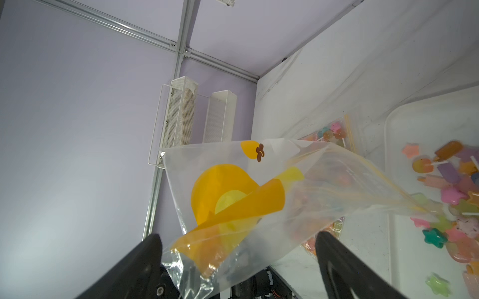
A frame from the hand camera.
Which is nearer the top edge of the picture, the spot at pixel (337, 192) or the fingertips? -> the spot at pixel (337, 192)
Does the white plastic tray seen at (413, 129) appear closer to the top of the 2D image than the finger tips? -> yes
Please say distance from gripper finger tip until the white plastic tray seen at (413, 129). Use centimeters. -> about 36.6 cm
